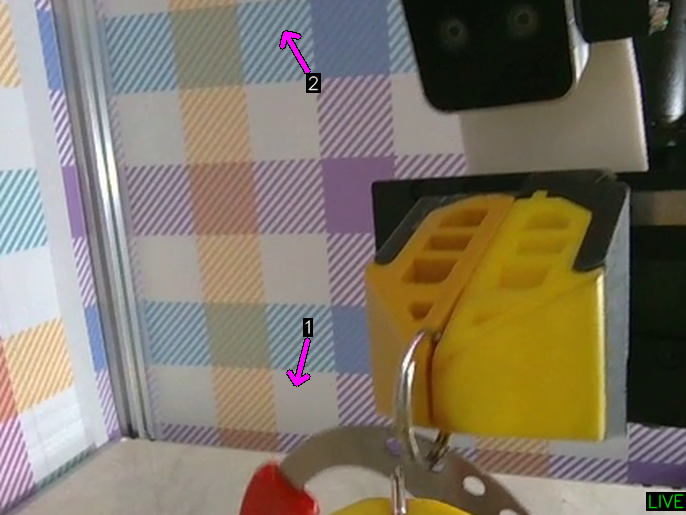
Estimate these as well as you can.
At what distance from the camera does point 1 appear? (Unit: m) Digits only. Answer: 0.819
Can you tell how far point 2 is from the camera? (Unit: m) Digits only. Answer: 0.741
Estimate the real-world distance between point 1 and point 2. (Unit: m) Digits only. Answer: 0.422
